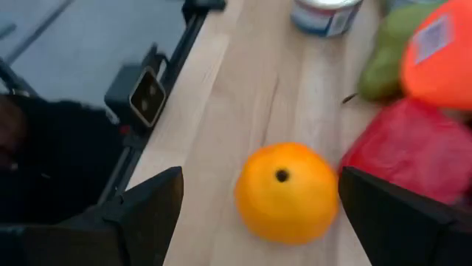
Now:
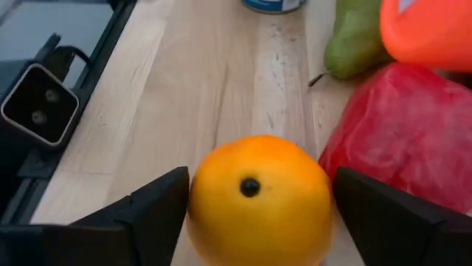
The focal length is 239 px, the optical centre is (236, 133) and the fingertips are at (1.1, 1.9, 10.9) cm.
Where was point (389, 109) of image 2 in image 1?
[396, 131]
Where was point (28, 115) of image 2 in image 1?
[140, 102]
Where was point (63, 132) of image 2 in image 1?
[155, 117]
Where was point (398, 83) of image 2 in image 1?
[407, 114]
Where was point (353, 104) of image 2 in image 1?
[377, 122]
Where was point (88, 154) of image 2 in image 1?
[169, 135]
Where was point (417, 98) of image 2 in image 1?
[419, 126]
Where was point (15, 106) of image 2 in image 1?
[135, 96]
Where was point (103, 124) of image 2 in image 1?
[180, 114]
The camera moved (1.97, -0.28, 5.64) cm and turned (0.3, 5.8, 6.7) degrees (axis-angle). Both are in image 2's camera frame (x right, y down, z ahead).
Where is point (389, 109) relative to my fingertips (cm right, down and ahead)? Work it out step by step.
Match in image 1: (396, 131)
Lens distortion: small, but the parallax is too slight for a reliable depth
Depth by eye ~ 11.7 cm
Right of the camera = (x - centre x) * depth / focal length = (389 - 236) * 11.7 / 239 = 7.5 cm
Down from the camera = (y - centre y) * depth / focal length = (109 - 133) * 11.7 / 239 = -1.2 cm
From the fingertips = (right, down, depth) - fingertips = (7.5, -1.2, 11.7) - (1.1, 1.9, 10.9) = (6.4, -3.1, 0.8) cm
Between the fingers? no
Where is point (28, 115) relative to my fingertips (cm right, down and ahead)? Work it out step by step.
Match in image 1: (140, 102)
Lens distortion: small
Without the rotation = (140, 102) rotated by (-0.3, -5.8, -6.7) degrees = (108, 115)
Disparity in x = 108 - 28 = 80 px
Pixels from centre = 108 - 236 = -128 px
Depth = (focal length * move right - pixels from centre * move ahead) / disparity = (239 * 1.97 - (-128) * 5.64) / 80 = (470.83 - (-721.92)) / 80 = 1192.75 / 80 = 14.9 cm
Right of the camera = (x - centre x) * depth / focal length = (28 - 236) * 14.9 / 239 = -13.0 cm
Down from the camera = (y - centre y) * depth / focal length = (115 - 133) * 14.9 / 239 = -1.1 cm
From the fingertips = (right, down, depth) - fingertips = (-13.0, -1.1, 14.9) - (1.1, 1.9, 10.9) = (-14.1, -3.0, 4.0) cm
Between the fingers? no
